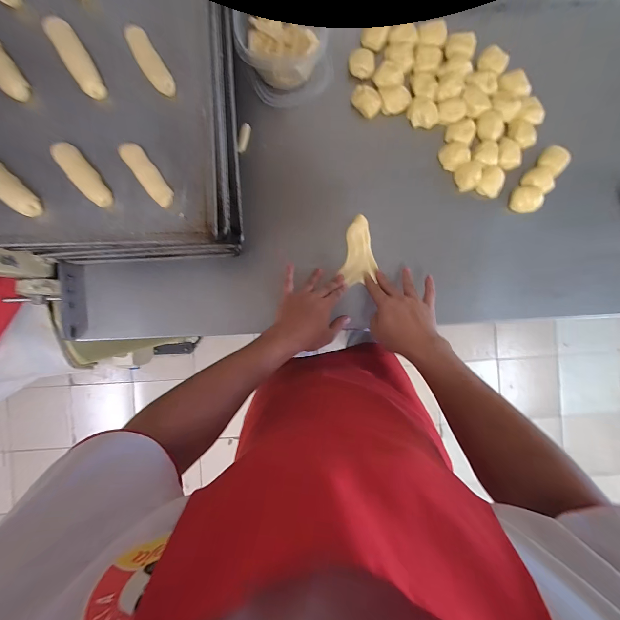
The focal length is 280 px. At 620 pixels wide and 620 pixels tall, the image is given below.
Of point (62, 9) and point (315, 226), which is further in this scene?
point (315, 226)

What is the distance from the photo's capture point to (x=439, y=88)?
0.54 metres

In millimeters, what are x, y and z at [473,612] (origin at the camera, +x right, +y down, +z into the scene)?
(75, 139, 130)

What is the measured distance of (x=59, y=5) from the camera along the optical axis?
382 millimetres

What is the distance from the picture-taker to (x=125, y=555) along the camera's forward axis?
169mm

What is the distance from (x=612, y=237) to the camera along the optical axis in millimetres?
572

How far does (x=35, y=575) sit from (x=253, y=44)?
0.71m

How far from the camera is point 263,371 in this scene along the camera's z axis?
0.39 meters

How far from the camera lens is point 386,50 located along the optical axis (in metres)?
0.55

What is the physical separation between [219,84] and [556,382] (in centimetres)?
184.4

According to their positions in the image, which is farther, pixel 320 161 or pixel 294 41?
pixel 320 161

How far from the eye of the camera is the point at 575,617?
14.2 cm

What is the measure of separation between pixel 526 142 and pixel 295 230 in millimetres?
511

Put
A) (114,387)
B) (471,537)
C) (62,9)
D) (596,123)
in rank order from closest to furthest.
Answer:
(471,537) → (62,9) → (596,123) → (114,387)

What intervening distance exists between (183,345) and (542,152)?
1419 millimetres

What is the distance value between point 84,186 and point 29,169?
3.44 inches

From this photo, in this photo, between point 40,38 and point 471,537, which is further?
point 40,38

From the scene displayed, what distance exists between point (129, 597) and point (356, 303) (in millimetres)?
479

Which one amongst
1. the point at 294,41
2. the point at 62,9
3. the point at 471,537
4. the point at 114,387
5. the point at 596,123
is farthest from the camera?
the point at 114,387

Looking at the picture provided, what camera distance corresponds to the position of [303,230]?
0.75m

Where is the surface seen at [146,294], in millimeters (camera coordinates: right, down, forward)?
(-367, -36, 636)

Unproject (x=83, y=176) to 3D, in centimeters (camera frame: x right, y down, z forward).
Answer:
(-29.0, -17.1, 36.2)

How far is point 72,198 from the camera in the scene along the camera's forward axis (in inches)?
14.77
